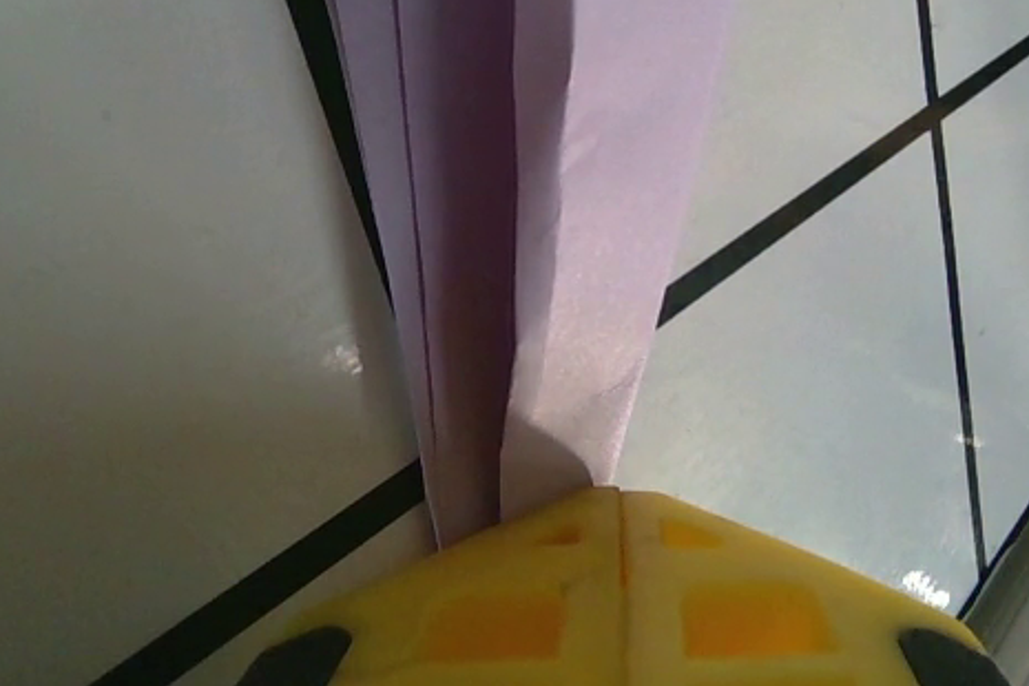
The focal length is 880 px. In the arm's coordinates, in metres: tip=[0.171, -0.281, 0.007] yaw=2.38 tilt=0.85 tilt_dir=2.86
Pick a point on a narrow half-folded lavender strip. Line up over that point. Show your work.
Narrow half-folded lavender strip: at (603, 14)
Where the gripper would land: (589, 526)
Offset right in the picture ≈ -0.002 m
Offset up in the picture ≈ 0.055 m
Picture right, in the arm's axes = (cos(yaw), sin(yaw)) = (cos(2.38), sin(2.38)) = (-0.724, 0.690)
Picture up, in the arm's axes = (-sin(yaw), cos(yaw)) = (-0.690, -0.724)
Move = offset right · picture right + offset up · picture up = -0.002 · (-0.724, 0.690) + 0.055 · (-0.690, -0.724) = (-0.037, -0.041) m
Target = tip + move = (0.171, -0.281) + (-0.037, -0.041) = (0.134, -0.322) m
Distance to move = √((-0.037)² + (-0.041)²) = 0.055 m
Lined up before moving (within 0.02 m)? 0.055 ≥ 0.02, so no
